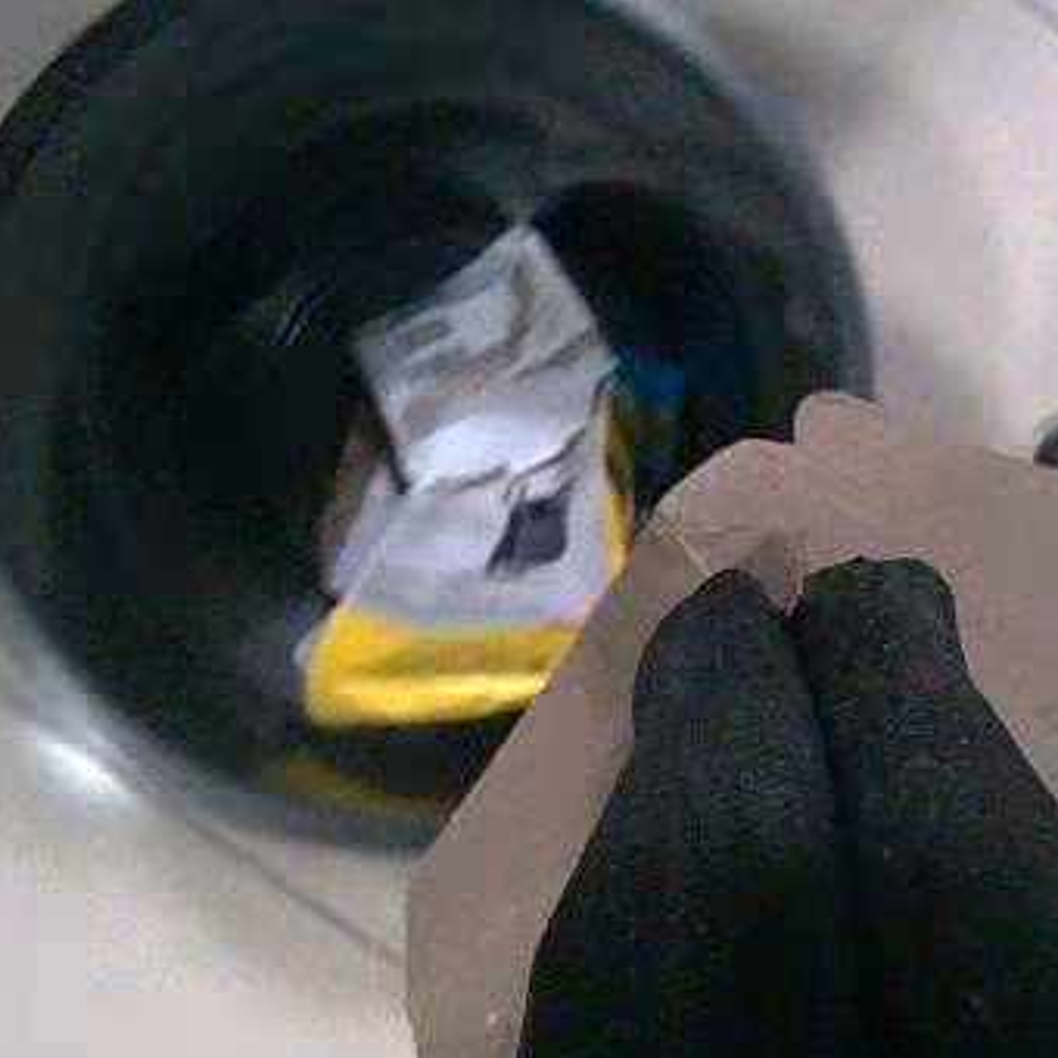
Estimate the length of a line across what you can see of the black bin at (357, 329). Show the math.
Physical span ~ 24.5 cm
Edges: (33, 661), (667, 14)
Span in the image = sqrt((667 - 33)**2 + (661 - 14)**2) = 906 px
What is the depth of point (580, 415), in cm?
54.9
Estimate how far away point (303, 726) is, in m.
0.465
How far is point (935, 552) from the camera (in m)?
0.126
